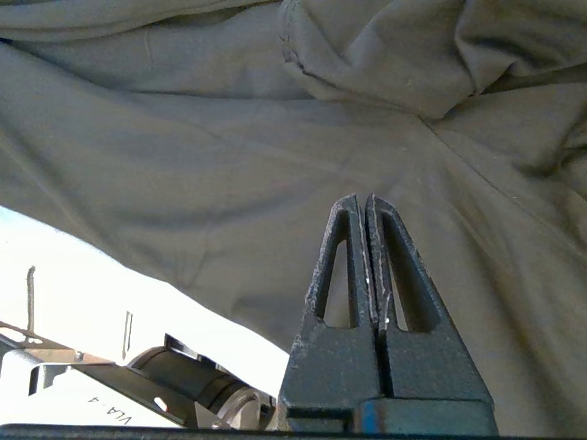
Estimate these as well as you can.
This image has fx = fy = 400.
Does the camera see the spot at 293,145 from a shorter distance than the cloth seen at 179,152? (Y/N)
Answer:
Y
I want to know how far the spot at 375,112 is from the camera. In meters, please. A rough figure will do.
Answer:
0.19 meters
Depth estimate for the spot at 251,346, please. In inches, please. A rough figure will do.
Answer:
11 inches
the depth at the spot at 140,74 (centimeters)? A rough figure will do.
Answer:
27 centimeters
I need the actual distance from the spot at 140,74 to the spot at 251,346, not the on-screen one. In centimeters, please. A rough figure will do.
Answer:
20 centimeters
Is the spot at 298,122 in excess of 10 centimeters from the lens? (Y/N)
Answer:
Y
